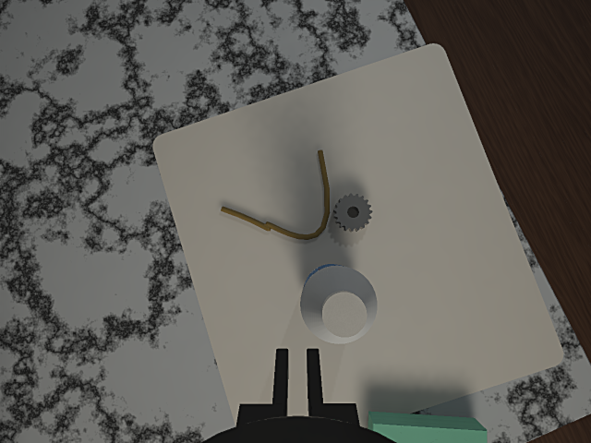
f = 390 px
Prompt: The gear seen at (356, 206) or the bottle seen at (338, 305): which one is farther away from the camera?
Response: The gear.

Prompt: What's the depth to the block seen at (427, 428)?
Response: 40.0 cm.

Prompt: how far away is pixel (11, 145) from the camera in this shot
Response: 48.3 cm.

